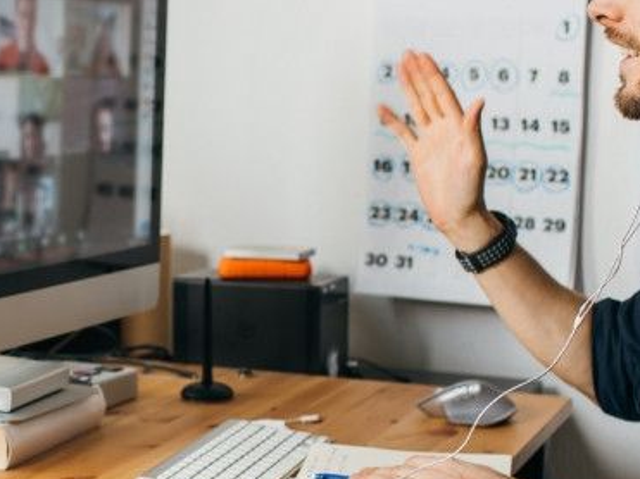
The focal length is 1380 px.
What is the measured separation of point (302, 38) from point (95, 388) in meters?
0.90

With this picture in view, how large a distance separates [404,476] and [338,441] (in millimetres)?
316

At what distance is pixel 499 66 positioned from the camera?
2329 millimetres

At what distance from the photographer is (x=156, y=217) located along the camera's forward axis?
6.53 ft

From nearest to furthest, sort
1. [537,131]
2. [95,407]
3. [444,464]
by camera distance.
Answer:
[444,464] → [95,407] → [537,131]

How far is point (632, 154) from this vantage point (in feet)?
7.51

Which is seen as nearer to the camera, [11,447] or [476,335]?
[11,447]

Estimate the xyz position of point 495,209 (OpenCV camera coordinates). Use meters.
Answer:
(0.29, -0.05, 2.35)

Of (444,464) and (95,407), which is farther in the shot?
(95,407)

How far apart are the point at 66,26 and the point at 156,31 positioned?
0.20 m

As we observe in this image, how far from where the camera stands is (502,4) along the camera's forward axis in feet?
7.60

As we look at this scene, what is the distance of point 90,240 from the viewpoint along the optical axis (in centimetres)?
185

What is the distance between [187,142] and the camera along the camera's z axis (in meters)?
2.57

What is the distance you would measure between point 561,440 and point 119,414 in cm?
85

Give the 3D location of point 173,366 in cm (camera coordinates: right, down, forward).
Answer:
(-24, 20, 221)

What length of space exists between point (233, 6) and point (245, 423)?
0.98 m

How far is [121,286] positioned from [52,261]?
0.58 ft

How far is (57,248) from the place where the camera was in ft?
5.83

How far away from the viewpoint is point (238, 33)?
2.52 meters

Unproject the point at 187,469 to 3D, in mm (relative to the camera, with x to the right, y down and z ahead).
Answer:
(-151, 262, 1555)

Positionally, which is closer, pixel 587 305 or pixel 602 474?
pixel 587 305

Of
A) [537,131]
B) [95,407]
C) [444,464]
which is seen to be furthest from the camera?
[537,131]

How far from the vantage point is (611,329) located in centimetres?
179
